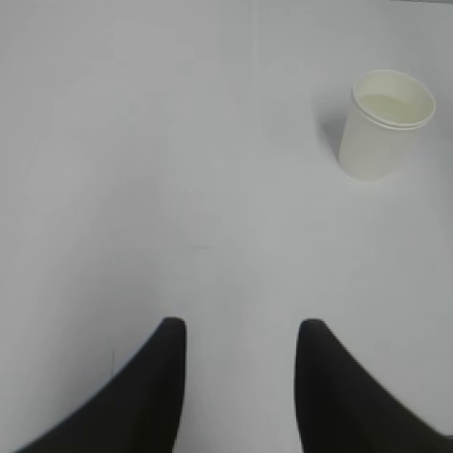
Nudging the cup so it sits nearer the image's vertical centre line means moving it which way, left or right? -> left
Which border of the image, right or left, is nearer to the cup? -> right
